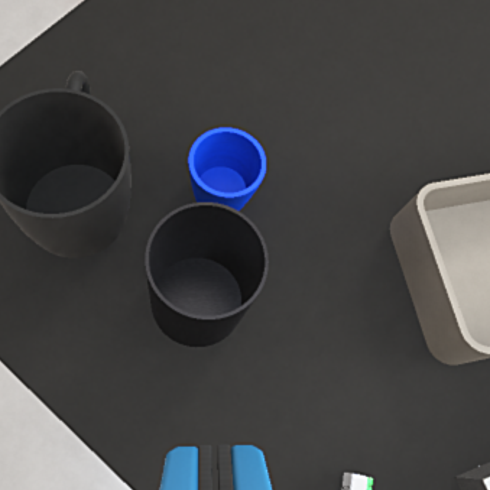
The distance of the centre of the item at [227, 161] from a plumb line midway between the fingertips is 18.9 centimetres.
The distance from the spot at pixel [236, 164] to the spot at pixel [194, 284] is 9.6 centimetres.
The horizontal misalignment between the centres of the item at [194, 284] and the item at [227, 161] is 8.8 centimetres.
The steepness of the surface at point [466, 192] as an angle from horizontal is 90°.
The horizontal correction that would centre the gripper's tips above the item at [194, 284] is 10.2 centimetres.
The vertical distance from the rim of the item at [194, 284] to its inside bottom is 8.9 centimetres.
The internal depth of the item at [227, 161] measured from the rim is 4.2 centimetres.
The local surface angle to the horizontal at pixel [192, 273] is 0°.
